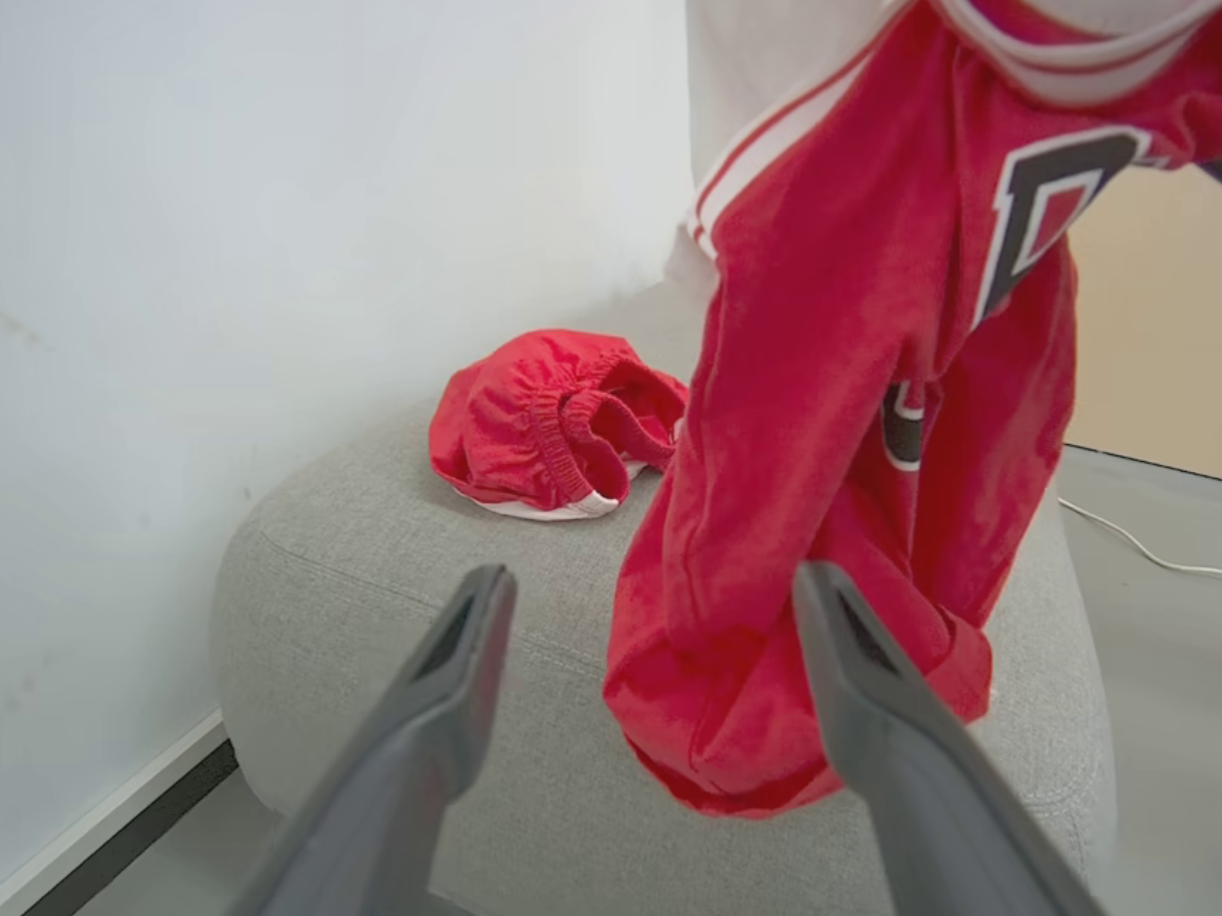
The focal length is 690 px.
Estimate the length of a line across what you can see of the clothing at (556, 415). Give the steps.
Real size ≈ 12.2 cm
Endpoints: (541, 519), (569, 331)
Size in the image = √((569 − 541)² + (519 − 331)²) = 190 px
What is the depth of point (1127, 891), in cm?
60.8
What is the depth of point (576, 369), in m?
0.417
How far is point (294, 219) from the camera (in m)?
0.542
